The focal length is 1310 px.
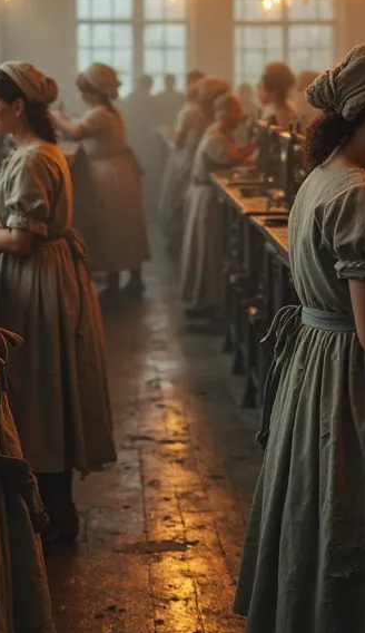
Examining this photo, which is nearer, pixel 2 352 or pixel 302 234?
pixel 302 234

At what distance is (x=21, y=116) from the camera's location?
4379mm

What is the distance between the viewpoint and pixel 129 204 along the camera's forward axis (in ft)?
30.8

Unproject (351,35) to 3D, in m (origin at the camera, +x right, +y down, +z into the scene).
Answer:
(2.18, -3.62, 16.85)

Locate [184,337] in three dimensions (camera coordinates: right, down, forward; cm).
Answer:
(1, 13, 843)

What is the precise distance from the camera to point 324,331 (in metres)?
2.76

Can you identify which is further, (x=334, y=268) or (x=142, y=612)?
(x=142, y=612)

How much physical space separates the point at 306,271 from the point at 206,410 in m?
3.80

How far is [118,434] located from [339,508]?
3474 millimetres

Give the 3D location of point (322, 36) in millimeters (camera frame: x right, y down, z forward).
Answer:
(1819, -3634, 16975)

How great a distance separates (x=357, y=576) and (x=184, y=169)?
8.52 meters

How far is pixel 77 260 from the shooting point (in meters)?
4.66

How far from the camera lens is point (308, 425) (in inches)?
108

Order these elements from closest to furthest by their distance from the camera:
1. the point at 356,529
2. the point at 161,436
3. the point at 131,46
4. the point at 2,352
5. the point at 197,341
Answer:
1. the point at 356,529
2. the point at 2,352
3. the point at 161,436
4. the point at 197,341
5. the point at 131,46

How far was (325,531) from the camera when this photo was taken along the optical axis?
270 cm

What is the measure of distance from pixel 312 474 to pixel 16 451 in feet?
2.47

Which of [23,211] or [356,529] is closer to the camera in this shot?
[356,529]

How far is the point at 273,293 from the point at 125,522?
172 cm

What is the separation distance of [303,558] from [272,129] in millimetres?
5460

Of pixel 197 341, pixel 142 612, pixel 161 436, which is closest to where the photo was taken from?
pixel 142 612

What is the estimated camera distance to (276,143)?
8219 millimetres

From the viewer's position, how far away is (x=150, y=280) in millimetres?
10847

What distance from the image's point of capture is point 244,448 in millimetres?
5827
